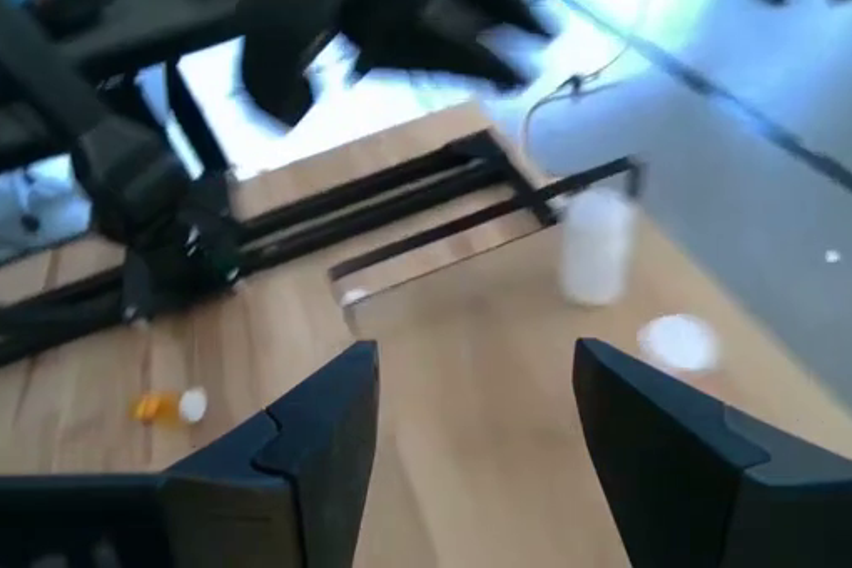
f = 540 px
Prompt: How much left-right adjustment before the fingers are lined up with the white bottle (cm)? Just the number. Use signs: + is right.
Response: 7.2

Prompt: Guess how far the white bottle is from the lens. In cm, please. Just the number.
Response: 27.2

